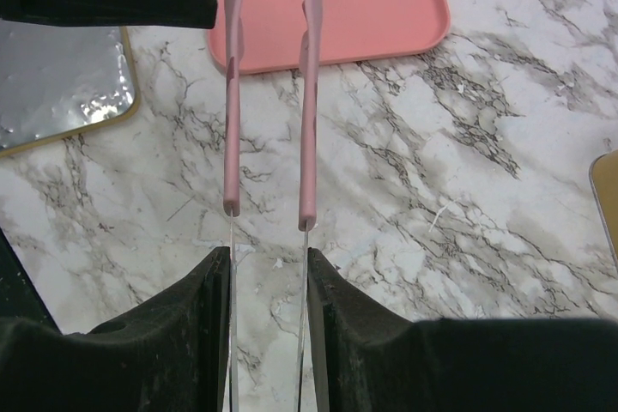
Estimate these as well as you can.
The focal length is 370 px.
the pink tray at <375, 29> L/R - Right.
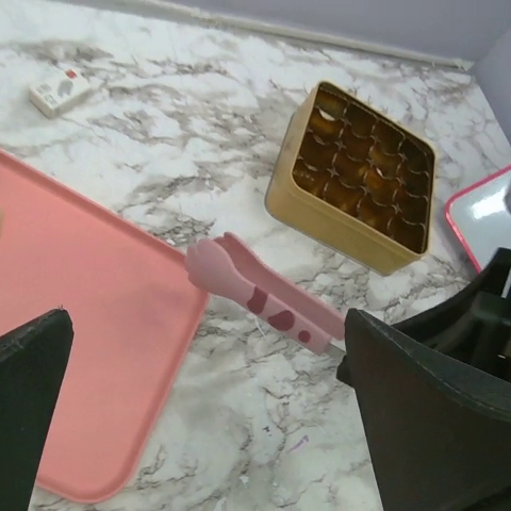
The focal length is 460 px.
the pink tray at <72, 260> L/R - Left.
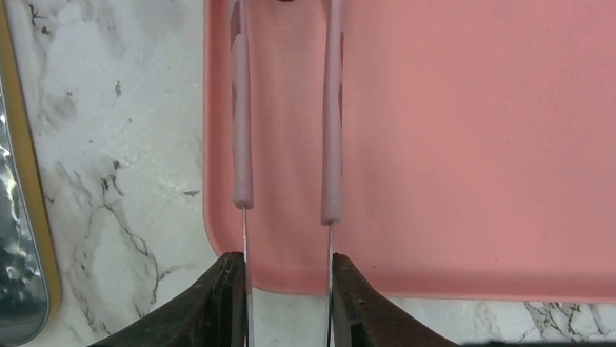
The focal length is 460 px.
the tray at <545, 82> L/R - Right.
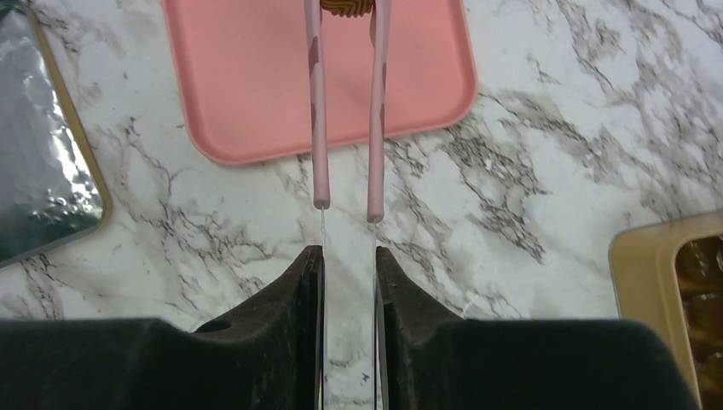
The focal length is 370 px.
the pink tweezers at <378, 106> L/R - Right.
